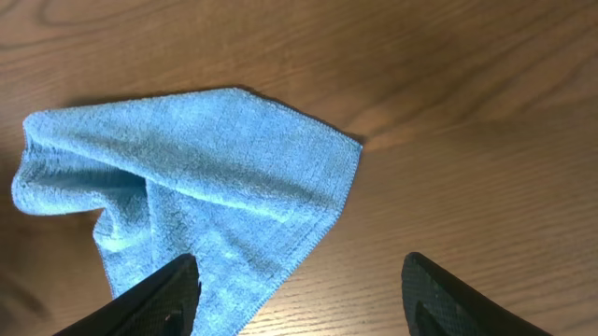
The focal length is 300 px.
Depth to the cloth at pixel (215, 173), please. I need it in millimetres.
I'd say 264mm.

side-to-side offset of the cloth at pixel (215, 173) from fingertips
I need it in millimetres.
Something like 71mm to the left.

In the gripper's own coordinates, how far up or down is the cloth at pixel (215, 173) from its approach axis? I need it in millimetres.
It's 43mm down.

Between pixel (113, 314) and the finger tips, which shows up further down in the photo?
Pixel (113, 314) is further down in the photo.

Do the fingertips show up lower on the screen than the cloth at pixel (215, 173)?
Yes.

